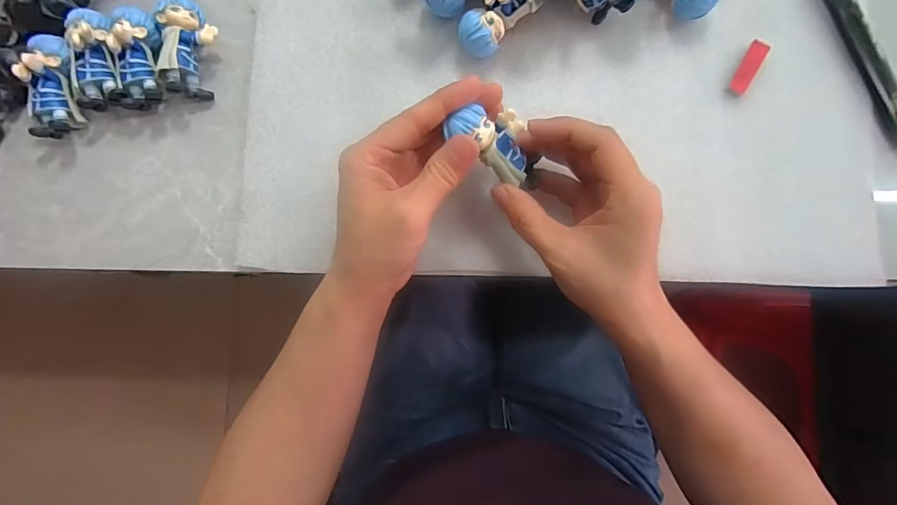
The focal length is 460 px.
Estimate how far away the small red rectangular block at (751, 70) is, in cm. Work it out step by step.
Endpoints: (763, 41), (733, 94)
Real size ≈ 4.0 cm
Size in the image = √((763 − 733)² + (94 − 41)²) = 61 px
Depth = focal length × real size ÷ size in the image = 460 × 4.0 ÷ 61 = 30.2 cm
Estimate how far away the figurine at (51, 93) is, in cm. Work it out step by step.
Endpoints: (32, 37), (63, 136)
Real size ≈ 6.5 cm
Size in the image = √((63 − 32)² + (136 − 37)²) = 104 px
Depth = focal length × real size ÷ size in the image = 460 × 6.5 ÷ 104 = 28.8 cm
